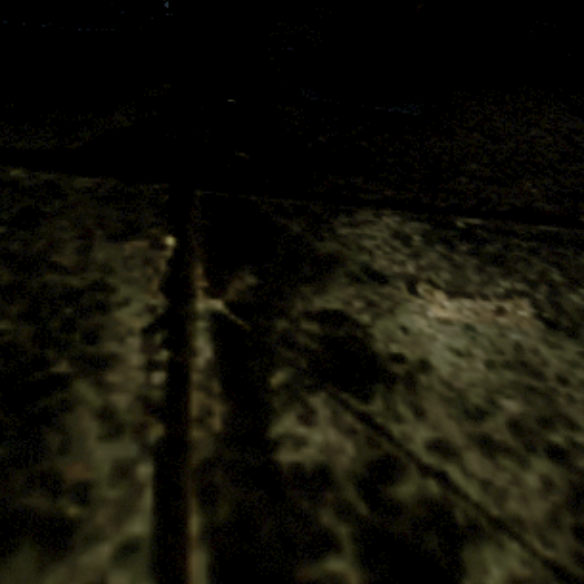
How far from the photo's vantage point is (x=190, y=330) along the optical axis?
1.54m

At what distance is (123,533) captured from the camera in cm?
114

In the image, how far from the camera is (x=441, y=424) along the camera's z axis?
4.91 feet

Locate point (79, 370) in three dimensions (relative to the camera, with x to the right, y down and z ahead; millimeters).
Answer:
(-475, 169, 1372)

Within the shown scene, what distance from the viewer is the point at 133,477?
4.00 feet

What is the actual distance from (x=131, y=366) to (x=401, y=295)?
819 mm

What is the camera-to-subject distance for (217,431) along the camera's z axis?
1338mm

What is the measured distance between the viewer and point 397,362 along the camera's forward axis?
161 centimetres

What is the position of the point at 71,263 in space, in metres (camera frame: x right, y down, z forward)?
(-0.59, -0.08, 1.62)

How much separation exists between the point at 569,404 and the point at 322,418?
0.68 metres

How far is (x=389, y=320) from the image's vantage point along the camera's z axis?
173 centimetres

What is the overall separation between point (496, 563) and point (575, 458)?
390 millimetres

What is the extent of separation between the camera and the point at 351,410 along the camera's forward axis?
4.80 ft

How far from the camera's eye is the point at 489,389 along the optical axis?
1.62 meters

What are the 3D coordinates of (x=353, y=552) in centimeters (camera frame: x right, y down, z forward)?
(11, 48, 121)
